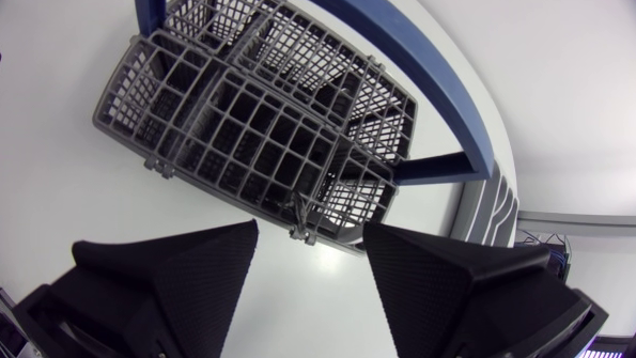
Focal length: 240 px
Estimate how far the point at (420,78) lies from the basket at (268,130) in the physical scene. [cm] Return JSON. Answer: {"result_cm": 9.9}
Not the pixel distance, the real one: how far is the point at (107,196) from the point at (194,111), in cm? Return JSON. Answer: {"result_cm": 17.2}
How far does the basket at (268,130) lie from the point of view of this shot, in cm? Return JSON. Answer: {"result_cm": 14.6}
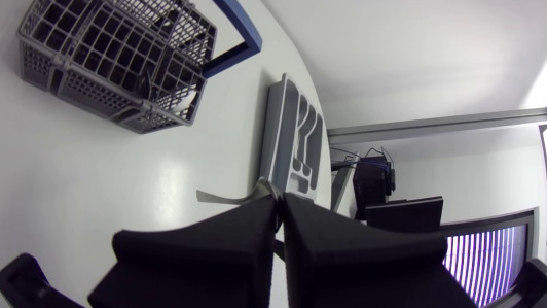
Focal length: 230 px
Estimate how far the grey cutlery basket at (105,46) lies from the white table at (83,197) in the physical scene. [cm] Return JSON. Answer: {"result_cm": 18.6}
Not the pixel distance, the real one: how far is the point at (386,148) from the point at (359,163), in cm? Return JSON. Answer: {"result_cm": 44.9}
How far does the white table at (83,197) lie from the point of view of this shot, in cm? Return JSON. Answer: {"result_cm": 21.9}
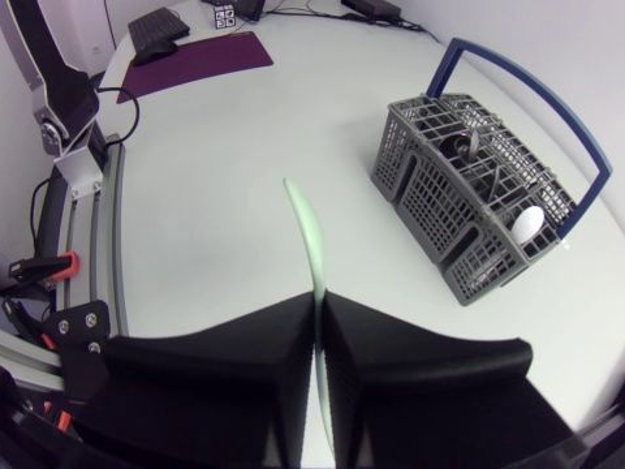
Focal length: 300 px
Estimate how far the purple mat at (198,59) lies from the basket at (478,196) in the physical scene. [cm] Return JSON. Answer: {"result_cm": 64.9}
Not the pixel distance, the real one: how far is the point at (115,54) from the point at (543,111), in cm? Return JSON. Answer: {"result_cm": 120.4}
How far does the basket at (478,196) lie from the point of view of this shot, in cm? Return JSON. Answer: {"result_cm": 22.8}
